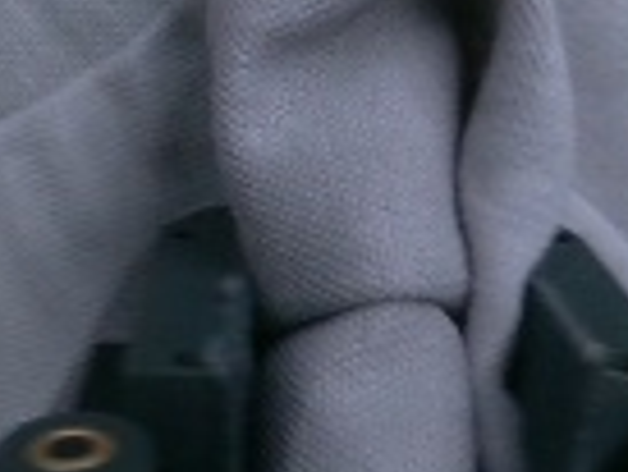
Prompt: closer to camera: the point at (185,359) or the point at (116,254)? Use a full sentence.
Response: Of the two, the point at (185,359) and the point at (116,254), the one nearest the camera is the point at (185,359).

Prompt: At what distance from the camera does the point at (130,208) appear? Use a full sentence.
Response: The picture puts the point at (130,208) at a depth of 4.3 in.

Prompt: Can you tell if the point at (474,222) is more than 6.8 in away from the camera?
Response: No.

Prompt: What's the distance between the point at (130,208) and the point at (570,249)? Use a full sentence.
Response: A string stretched from the point at (130,208) to the point at (570,249) would measure 1.8 in.

Prompt: How far away from the viewer does the point at (341,167) sit? Use a full sentence.
Response: In this image, the depth of the point at (341,167) is roughly 3.6 in.

Prompt: Guess how far the point at (570,249) is from the lens. Use a full sentence.
Response: The point at (570,249) has a depth from the camera of 3.9 in.

Prompt: Please determine how far apart the point at (336,446) and the point at (341,167) are. Use a full sentence.
Response: The 3D distance between the point at (336,446) and the point at (341,167) comes to 1.0 in.

Prompt: Distance of the point at (336,446) from the lens? Use a full sentence.
Response: From the viewpoint of this photo, the point at (336,446) is 3.4 in away.

